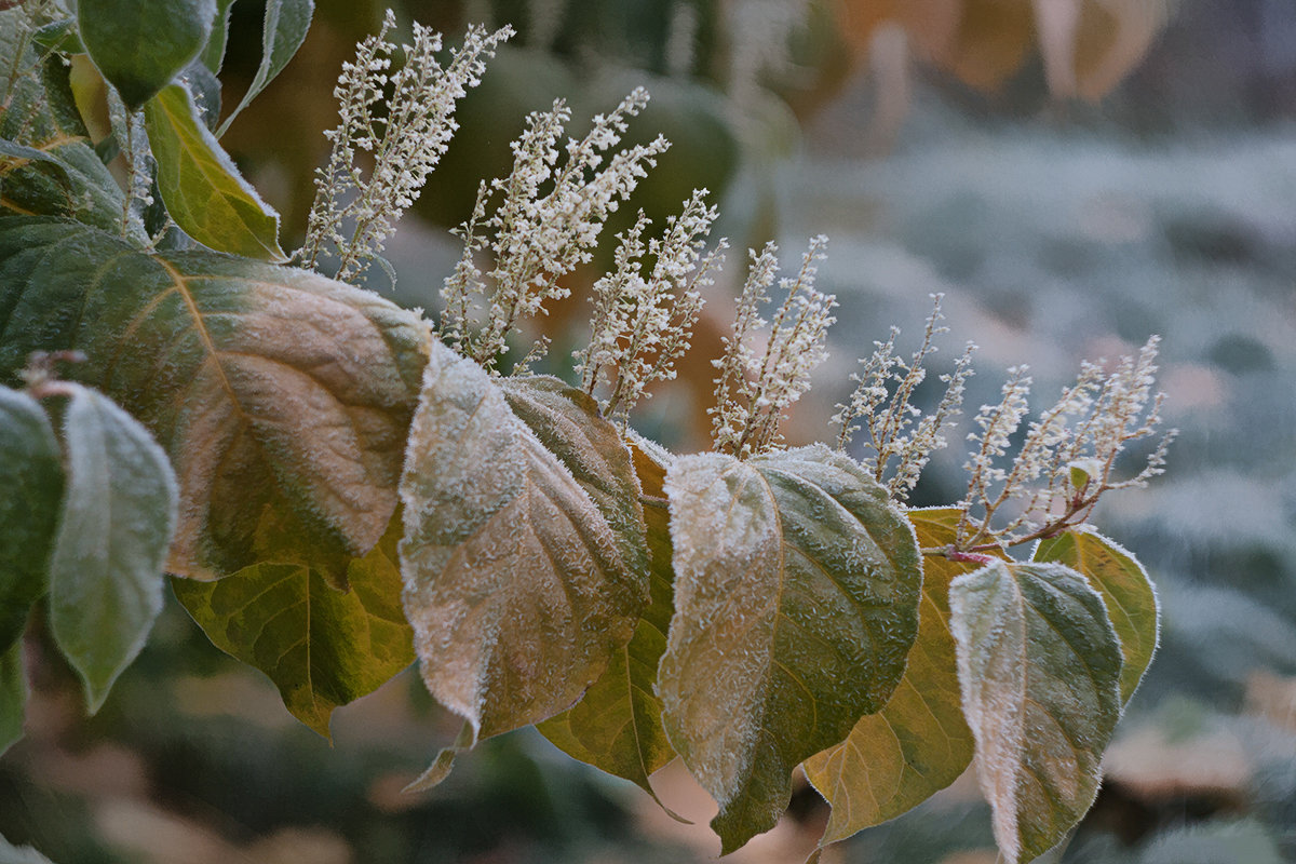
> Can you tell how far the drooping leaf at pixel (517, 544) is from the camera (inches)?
Close to 13.1 in.
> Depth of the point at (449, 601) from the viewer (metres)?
0.312 m from the camera.
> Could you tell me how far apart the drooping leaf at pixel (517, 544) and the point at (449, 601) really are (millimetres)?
I get 28 mm.
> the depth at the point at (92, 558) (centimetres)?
Roughly 25.8 cm.
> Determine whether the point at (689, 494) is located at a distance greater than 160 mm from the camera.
yes
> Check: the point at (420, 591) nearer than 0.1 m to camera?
no
